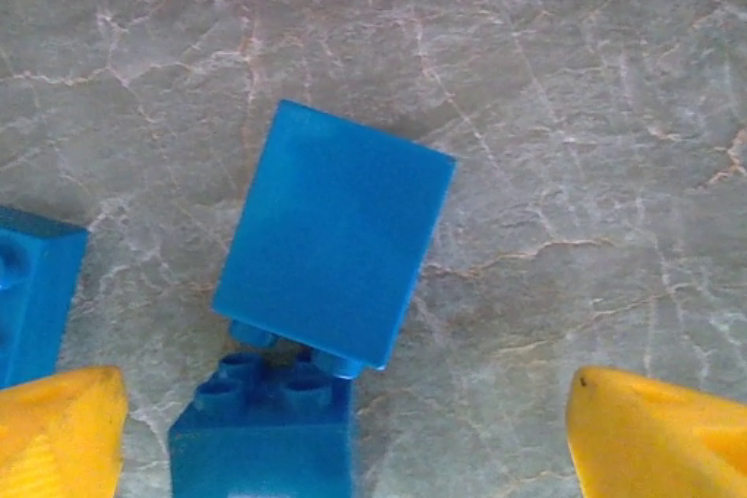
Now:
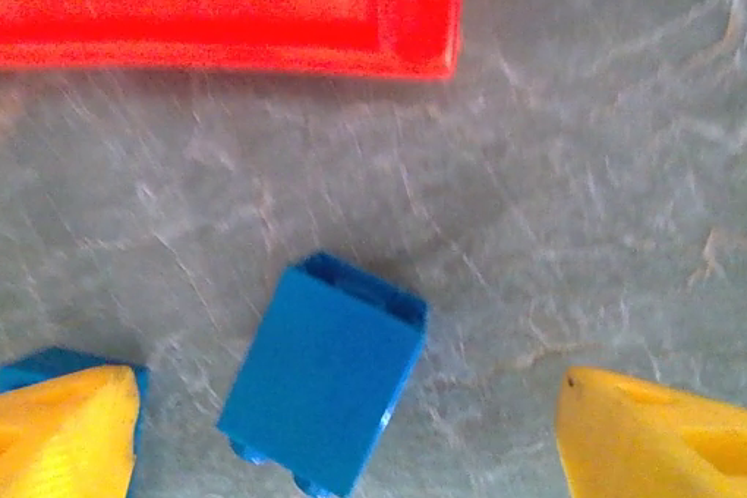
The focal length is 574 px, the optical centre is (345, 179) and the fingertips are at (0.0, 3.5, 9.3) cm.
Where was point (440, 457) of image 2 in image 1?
[421, 353]
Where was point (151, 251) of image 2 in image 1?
[106, 92]
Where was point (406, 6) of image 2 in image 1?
out of view
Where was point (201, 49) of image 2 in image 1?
out of view
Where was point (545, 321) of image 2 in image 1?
[555, 211]
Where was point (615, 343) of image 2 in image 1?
[627, 240]
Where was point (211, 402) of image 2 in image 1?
[161, 274]
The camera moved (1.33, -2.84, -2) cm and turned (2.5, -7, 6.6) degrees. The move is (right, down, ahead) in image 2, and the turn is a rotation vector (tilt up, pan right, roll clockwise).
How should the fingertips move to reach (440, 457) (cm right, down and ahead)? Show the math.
Same point in image 1: (421, 353)
Lens distortion: small
Corrected for the turn = (421, 353) rotated by (-2.5, 7, -6.6) degrees = (517, 371)
Disparity in y = 371 − 457 = -86 px
Pixels from centre = 371 − 179 = 192 px
Depth = (focal length × move down − pixels from centre × move ahead) ÷ disparity = (574 × (-2.84) − 192 × (-2)) ÷ (-86) = (-1630.16 − (-384)) ÷ (-86) = -1246.16 ÷ (-86) = 14.5 cm
Right of the camera = (x − centre x) × depth ÷ focal length = (440 − 345) × 14.5 ÷ 574 = 2.4 cm
Down from the camera = (y − centre y) × depth ÷ focal length = (457 − 179) × 14.5 ÷ 574 = 7.0 cm
Offset = (right, down, depth) − fingertips = (2.4, 7.0, 14.5) − (0.0, 3.5, 9.3) = (2.4, 3.5, 5.2) cm
If I closed now, would that point be between the fingertips? no
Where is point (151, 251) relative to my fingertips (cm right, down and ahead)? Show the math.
Same point in image 1: (106, 92)
Lens distortion: small
Corrected for the turn = (106, 92) rotated by (-2.5, 7, -6.6) degrees = (179, 143)
Disparity in y = 143 − 251 = -108 px
Pixels from centre = 143 − 179 = -36 px
Depth = (focal length × move down − pixels from centre × move ahead) ÷ disparity = (574 × (-2.84) − (-36) × (-2)) ÷ (-108) = (-1630.16 − 72) ÷ (-108) = -1702.16 ÷ (-108) = 15.8 cm
Right of the camera = (x − centre x) × depth ÷ focal length = (151 − 345) × 15.8 ÷ 574 = -5.3 cm
Down from the camera = (y − centre y) × depth ÷ focal length = (251 − 179) × 15.8 ÷ 574 = 2.0 cm
Offset = (right, down, depth) − fingertips = (-5.3, 2.0, 15.8) − (0.0, 3.5, 9.3) = (-5.3, -1.5, 6.5) cm
If I closed now, would that point be between the fingertips? no
